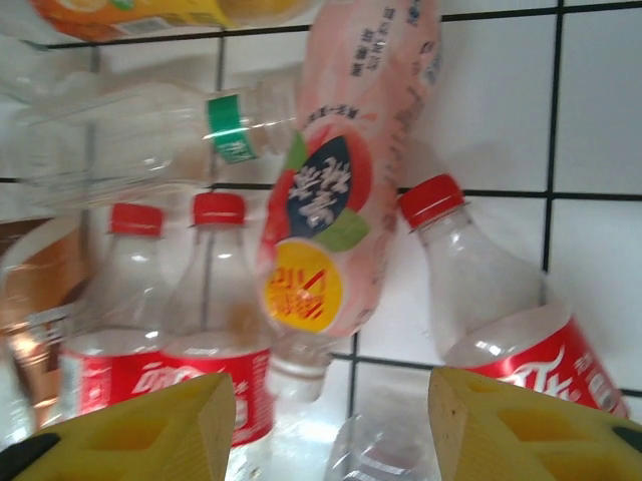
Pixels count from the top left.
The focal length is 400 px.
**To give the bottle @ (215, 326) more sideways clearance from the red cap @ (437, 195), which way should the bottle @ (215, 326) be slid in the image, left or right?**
Left

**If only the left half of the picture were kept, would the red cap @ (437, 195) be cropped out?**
Yes

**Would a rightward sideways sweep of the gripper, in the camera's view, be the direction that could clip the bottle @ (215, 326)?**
No

